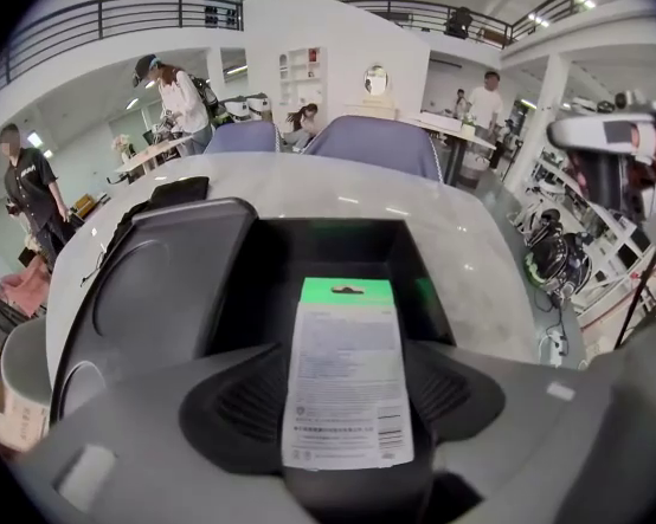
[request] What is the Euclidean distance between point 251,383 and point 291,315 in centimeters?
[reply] 7.8 centimeters
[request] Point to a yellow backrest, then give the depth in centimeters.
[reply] yellow backrest not visible
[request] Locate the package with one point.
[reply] 349,373
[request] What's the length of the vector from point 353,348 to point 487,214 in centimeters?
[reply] 33.0 centimeters
